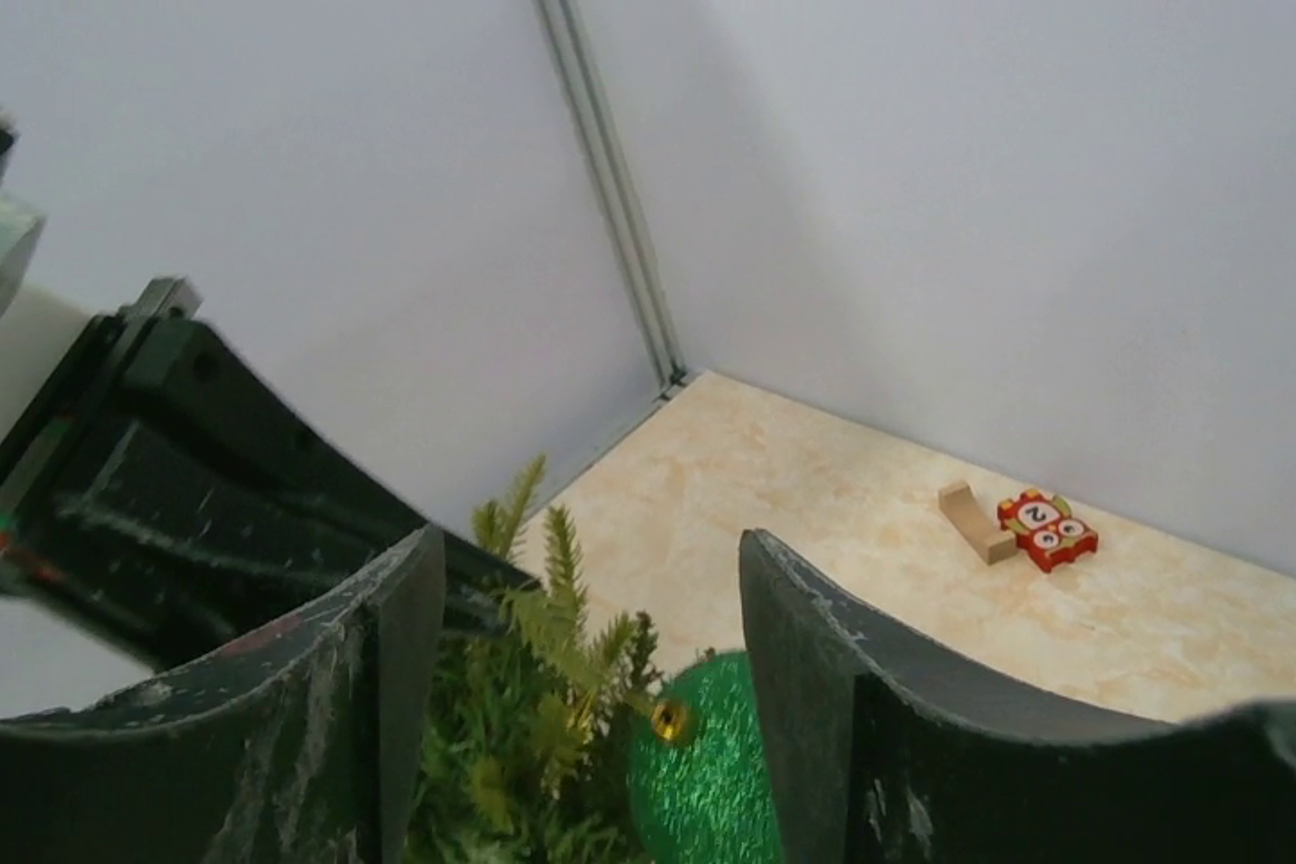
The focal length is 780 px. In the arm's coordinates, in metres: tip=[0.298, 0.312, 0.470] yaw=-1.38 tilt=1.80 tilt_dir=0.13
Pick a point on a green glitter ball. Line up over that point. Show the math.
Green glitter ball: pixel (699, 783)
Spot straight below the gripper: (702, 825)
Offset right in the image ≈ 0.001 m
Offset up in the image ≈ 0.010 m
Image right, in the arm's axes = (cos(yaw), sin(yaw)) = (cos(-1.38), sin(-1.38)) = (0.190, -0.982)
Image up, in the arm's axes = (-sin(yaw), cos(yaw)) = (0.982, 0.190)
Move = offset right * image right + offset up * image up = 0.001 * (0.190, -0.982) + 0.010 * (0.982, 0.190) = (0.010, 0.001) m
Target = tip + move = (0.298, 0.312) + (0.010, 0.001) = (0.308, 0.313) m
Length of the move = sqrt(0.010^2 + 0.001^2) = 0.010 m
Lined up already (within 0.02 m)? 0.010 < 0.02, so yes
